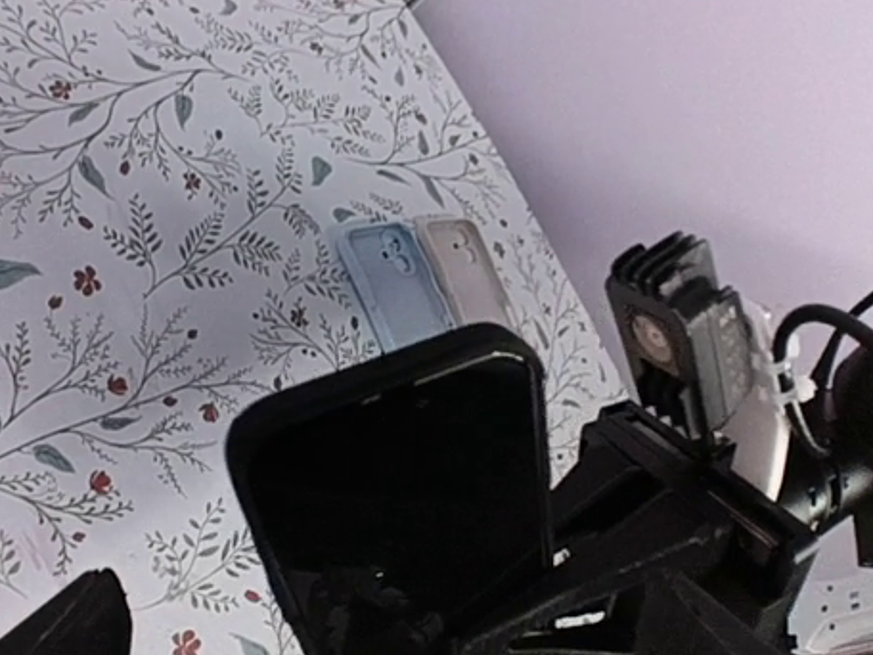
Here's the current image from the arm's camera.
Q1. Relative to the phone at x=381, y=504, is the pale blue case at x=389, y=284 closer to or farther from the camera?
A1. Farther.

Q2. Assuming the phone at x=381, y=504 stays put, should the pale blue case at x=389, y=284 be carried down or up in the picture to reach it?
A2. Down.

